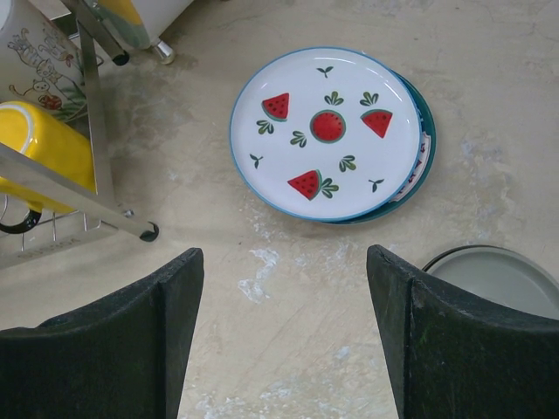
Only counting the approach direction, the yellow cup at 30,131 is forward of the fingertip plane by 15.8 cm.
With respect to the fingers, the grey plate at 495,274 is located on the right.
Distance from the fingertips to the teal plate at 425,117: 29.0 cm.
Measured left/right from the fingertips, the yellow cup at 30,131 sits 21.9 cm left.
